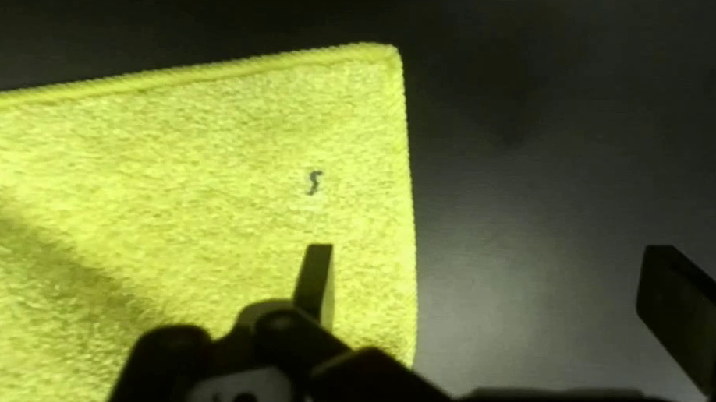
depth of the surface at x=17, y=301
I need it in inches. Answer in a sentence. Relative to the camera, the surface at x=17, y=301 sits at a depth of 7.5 in.
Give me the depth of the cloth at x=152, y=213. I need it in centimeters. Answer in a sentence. Measured from the camera, the cloth at x=152, y=213 is 20.4 cm away.
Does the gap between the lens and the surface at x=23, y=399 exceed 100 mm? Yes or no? Yes
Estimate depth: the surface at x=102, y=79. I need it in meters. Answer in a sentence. The surface at x=102, y=79 sits 0.191 m from the camera.
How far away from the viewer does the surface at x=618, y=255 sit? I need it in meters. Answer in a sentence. In this image, the depth of the surface at x=618, y=255 is roughly 0.223 m.
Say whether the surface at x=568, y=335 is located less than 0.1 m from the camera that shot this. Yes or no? No
